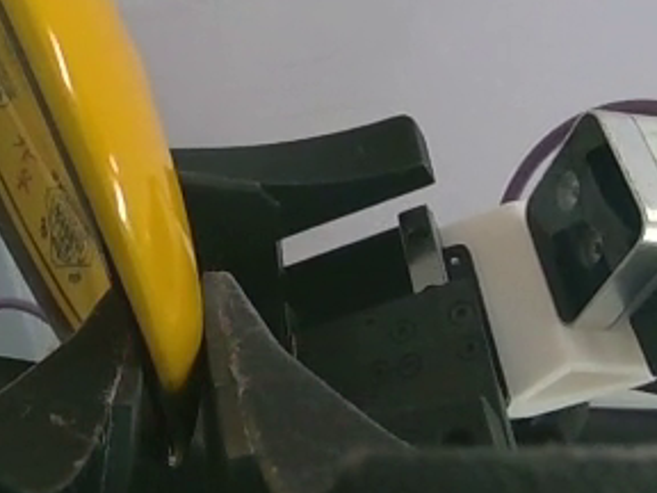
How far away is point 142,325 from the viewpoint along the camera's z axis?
0.10 meters

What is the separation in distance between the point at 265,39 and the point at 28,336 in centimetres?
33.4

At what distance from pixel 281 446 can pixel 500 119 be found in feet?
1.99

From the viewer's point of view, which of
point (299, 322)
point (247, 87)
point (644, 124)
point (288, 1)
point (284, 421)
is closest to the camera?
point (284, 421)

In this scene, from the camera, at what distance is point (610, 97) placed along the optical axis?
2.131 ft

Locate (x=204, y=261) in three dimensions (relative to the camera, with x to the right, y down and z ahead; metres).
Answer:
(-0.036, 0.004, 0.255)

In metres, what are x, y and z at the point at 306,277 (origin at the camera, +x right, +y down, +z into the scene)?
(-0.007, 0.009, 0.264)

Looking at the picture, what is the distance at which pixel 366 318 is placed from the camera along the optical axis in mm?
237

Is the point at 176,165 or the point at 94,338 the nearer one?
the point at 94,338

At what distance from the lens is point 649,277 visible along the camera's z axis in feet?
0.70

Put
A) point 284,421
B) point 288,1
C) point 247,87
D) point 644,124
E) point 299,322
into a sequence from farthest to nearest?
point 247,87 > point 288,1 > point 299,322 > point 644,124 > point 284,421

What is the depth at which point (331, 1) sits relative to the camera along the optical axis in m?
0.60

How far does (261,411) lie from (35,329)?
0.72m

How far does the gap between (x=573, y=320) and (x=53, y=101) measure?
168mm

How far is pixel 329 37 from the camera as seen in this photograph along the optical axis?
618 millimetres

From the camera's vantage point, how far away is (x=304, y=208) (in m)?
0.25

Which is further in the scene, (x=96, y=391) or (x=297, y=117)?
(x=297, y=117)

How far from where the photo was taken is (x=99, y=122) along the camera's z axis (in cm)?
8.9

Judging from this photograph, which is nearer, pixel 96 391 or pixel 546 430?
pixel 96 391

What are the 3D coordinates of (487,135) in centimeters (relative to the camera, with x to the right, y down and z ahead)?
(11.3, -8.1, 67.0)

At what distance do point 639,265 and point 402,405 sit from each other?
0.06m

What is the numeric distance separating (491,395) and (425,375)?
0.054 ft

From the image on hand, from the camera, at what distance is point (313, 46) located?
0.62m
